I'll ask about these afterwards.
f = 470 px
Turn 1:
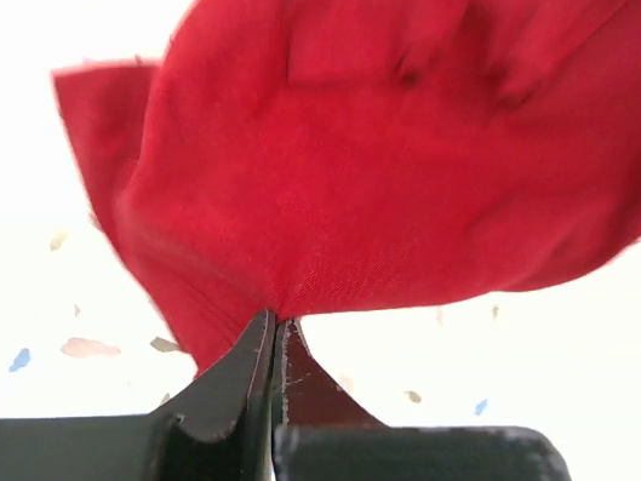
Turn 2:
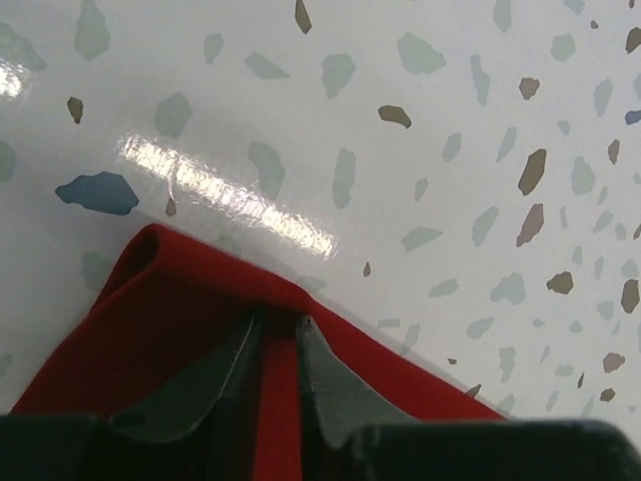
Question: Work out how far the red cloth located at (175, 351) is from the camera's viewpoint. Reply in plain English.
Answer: The distance between the lens and the red cloth located at (175, 351) is 5.5 inches.

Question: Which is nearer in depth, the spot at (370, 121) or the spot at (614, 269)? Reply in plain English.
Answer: Out of the spot at (370, 121) and the spot at (614, 269), closest to the camera is the spot at (370, 121).

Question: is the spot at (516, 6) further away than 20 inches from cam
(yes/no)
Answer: No

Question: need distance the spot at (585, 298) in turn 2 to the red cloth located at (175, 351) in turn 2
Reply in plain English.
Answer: Measured point to point, the spot at (585, 298) in turn 2 and the red cloth located at (175, 351) in turn 2 are 7.9 inches apart.

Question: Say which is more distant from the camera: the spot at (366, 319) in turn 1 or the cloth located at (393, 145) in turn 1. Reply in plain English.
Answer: Between the spot at (366, 319) in turn 1 and the cloth located at (393, 145) in turn 1, the greater distance from the camera belongs to the spot at (366, 319) in turn 1.

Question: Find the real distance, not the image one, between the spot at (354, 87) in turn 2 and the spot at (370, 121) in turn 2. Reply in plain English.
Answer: The distance separating the spot at (354, 87) in turn 2 and the spot at (370, 121) in turn 2 is roughly 0.5 inches.

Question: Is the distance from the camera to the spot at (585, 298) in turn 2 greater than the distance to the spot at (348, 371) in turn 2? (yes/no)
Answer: Yes

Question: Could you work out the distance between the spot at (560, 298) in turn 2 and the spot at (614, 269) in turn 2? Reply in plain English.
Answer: Measured in 3D, the distance from the spot at (560, 298) in turn 2 to the spot at (614, 269) in turn 2 is 1.6 inches.

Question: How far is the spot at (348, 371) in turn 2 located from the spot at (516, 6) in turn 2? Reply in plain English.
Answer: The spot at (516, 6) in turn 2 lies at a distance from the spot at (348, 371) in turn 2 of about 6.0 inches.

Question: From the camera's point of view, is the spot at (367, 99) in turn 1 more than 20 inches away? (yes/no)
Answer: No

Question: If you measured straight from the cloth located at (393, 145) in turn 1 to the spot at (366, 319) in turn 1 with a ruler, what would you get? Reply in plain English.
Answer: In the real scene, the cloth located at (393, 145) in turn 1 and the spot at (366, 319) in turn 1 are separated by 4.4 inches, point to point.

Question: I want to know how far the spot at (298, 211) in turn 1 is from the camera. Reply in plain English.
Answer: Measured from the camera, the spot at (298, 211) in turn 1 is 8.3 inches away.

